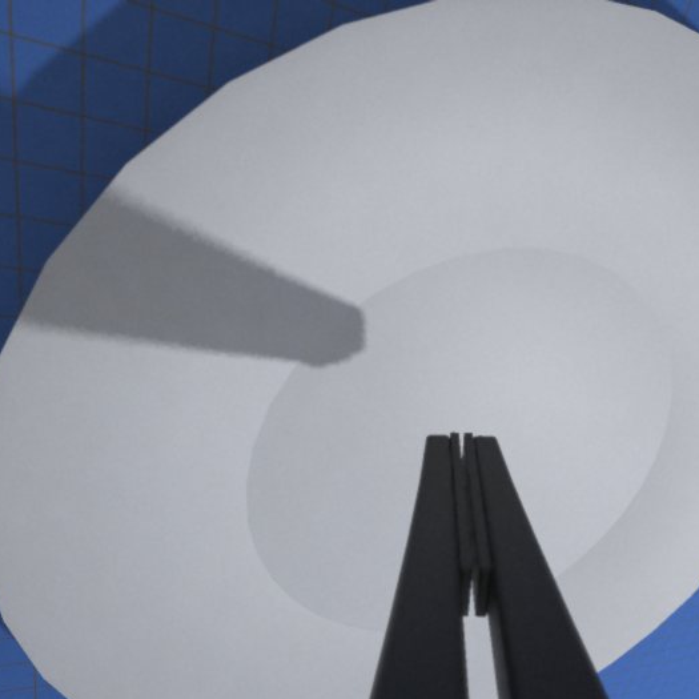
the plate at pixel (x=386, y=309) relative offset (hand frame) (millimeters; count left and down and forward as positive) = (18, -27, 23)
the point at (x=578, y=562) relative offset (hand frame) (millimeters; use signs: + is left and down and forward) = (-52, 89, 52)
the point at (x=434, y=290) relative offset (hand frame) (millimeters; count left and down and forward as positive) = (6, -30, 27)
